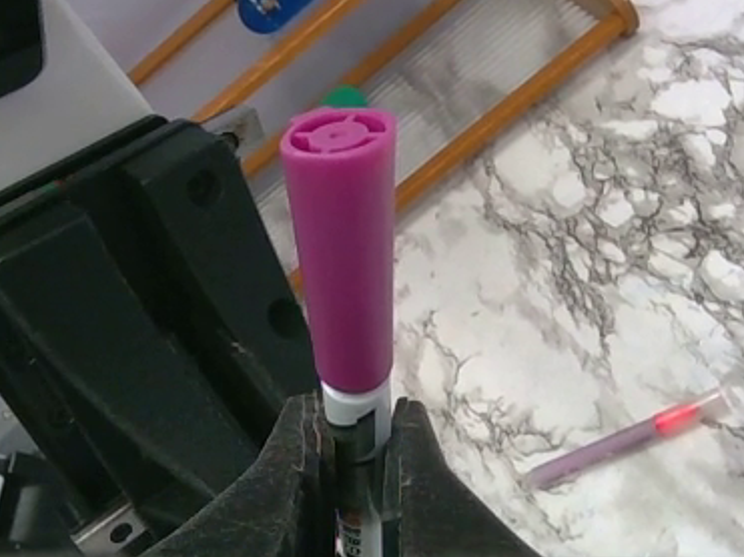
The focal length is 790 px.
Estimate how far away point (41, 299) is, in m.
0.146
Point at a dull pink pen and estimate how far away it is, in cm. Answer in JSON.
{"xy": [682, 417], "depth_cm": 43.8}
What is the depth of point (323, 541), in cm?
10.3
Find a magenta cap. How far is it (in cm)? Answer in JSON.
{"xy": [335, 149], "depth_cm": 8.6}
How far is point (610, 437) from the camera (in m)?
0.448
